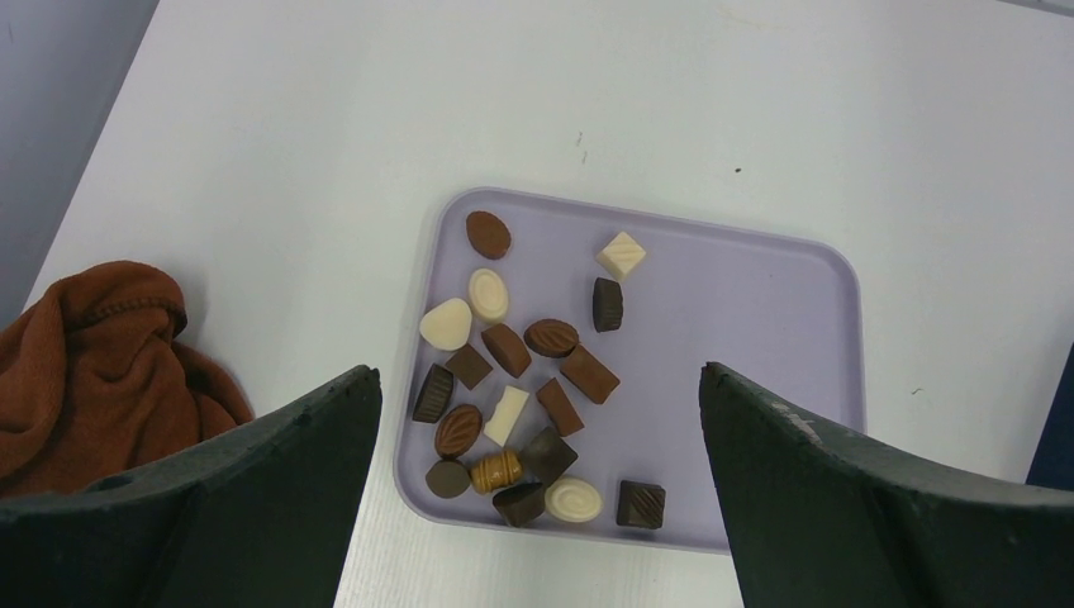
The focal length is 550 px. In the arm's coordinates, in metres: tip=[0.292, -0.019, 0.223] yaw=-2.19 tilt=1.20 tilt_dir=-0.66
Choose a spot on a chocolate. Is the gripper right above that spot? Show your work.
Chocolate: at (590, 376)
Where the gripper would land: (507, 435)
Gap right in the picture: about 0.052 m
Gap up in the picture: about 0.037 m
Picture right, in the arm's axes = (cos(yaw), sin(yaw)) = (cos(-2.19), sin(-2.19)) = (-0.580, -0.814)
Picture up, in the arm's axes = (-sin(yaw), cos(yaw)) = (0.814, -0.580)
Move = gap right * picture right + gap up * picture up = 0.052 * (-0.580, -0.814) + 0.037 * (0.814, -0.580) = (0.000, -0.064) m
New position = tip + move = (0.292, -0.019) + (0.000, -0.064) = (0.292, -0.083) m
Distance to move = sqrt(0.000^2 + (-0.064)^2) = 0.064 m
Lined up (within 0.02 m)? 0.064 >= 0.02, so no
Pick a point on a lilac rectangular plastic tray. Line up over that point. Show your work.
Lilac rectangular plastic tray: at (740, 298)
Where the gripper would land: (507, 435)
Gap right in the picture: about 0.166 m
Gap up in the picture: about 0.099 m
Picture right, in the arm's axes = (cos(yaw), sin(yaw)) = (cos(-2.19), sin(-2.19)) = (-0.580, -0.814)
Picture up, in the arm's axes = (-sin(yaw), cos(yaw)) = (0.814, -0.580)
Move = gap right * picture right + gap up * picture up = 0.166 * (-0.580, -0.814) + 0.099 * (0.814, -0.580) = (-0.016, -0.193) m
New position = tip + move = (0.292, -0.019) + (-0.016, -0.193) = (0.276, -0.212) m
Distance to move = sqrt((-0.016)^2 + (-0.193)^2) = 0.194 m
Already lined up (within 0.02 m)? 0.194 >= 0.02, so no
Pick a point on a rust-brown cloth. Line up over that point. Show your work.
Rust-brown cloth: at (117, 398)
Where the gripper would land: (507, 435)
Gap right in the picture: about -0.203 m
Gap up in the picture: about 0.015 m
Picture right, in the arm's axes = (cos(yaw), sin(yaw)) = (cos(-2.19), sin(-2.19)) = (-0.580, -0.814)
Picture up, in the arm's axes = (-sin(yaw), cos(yaw)) = (0.814, -0.580)
Move = gap right * picture right + gap up * picture up = -0.203 * (-0.580, -0.814) + 0.015 * (0.814, -0.580) = (0.130, 0.157) m
New position = tip + move = (0.292, -0.019) + (0.130, 0.157) = (0.422, 0.138) m
Distance to move = sqrt(0.130^2 + 0.157^2) = 0.204 m
Already lined up (within 0.02 m)? 0.204 >= 0.02, so no
